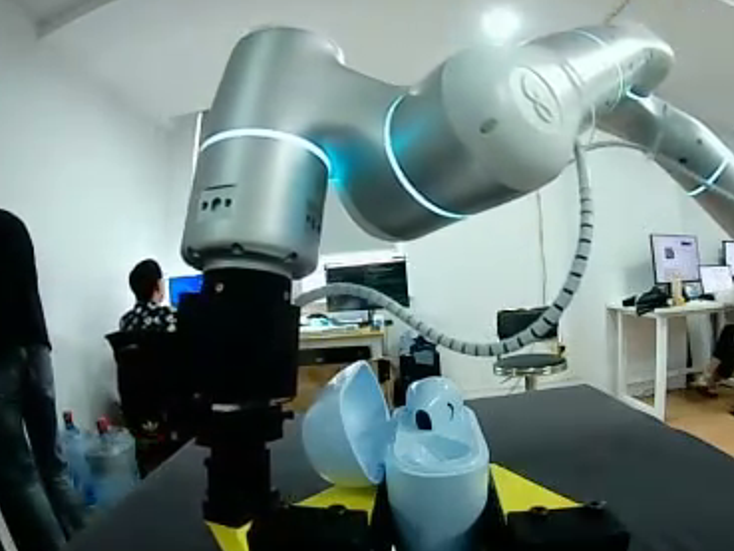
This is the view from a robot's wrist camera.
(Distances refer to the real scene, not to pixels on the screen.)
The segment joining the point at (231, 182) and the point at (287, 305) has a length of 0.09 m.
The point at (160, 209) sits 3.00 m from the camera.
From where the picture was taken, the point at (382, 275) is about 2.86 m away.
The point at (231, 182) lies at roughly 0.24 m from the camera.
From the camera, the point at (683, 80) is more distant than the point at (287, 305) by 1.98 m.
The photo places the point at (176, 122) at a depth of 3.11 m.
